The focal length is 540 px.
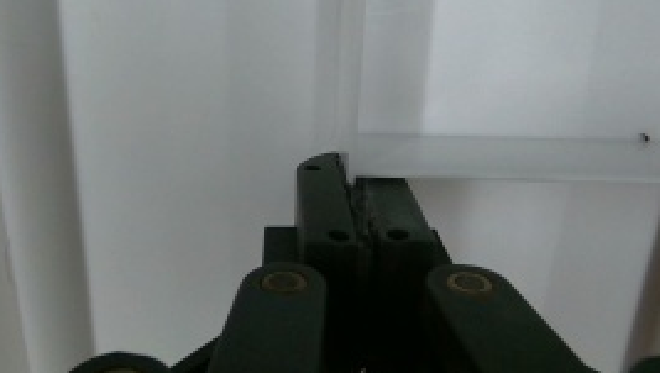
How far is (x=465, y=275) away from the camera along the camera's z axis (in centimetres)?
7.4

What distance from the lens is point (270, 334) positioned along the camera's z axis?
0.208ft

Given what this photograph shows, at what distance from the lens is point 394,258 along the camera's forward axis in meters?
0.08

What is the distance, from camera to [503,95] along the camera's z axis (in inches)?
5.39

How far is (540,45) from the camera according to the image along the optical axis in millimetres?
146

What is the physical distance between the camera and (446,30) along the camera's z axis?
14.8cm
